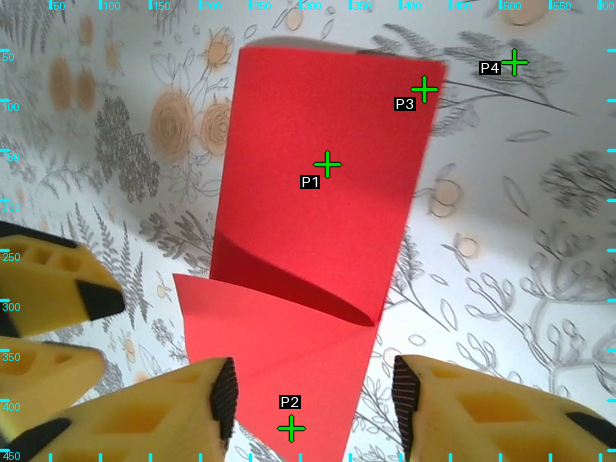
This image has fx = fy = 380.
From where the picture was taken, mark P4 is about 0.116 m away.
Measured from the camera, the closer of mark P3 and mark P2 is mark P3.
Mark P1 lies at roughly 0.157 m from the camera.
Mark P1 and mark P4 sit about 0.074 m from each other.
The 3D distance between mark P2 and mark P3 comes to 0.168 m.
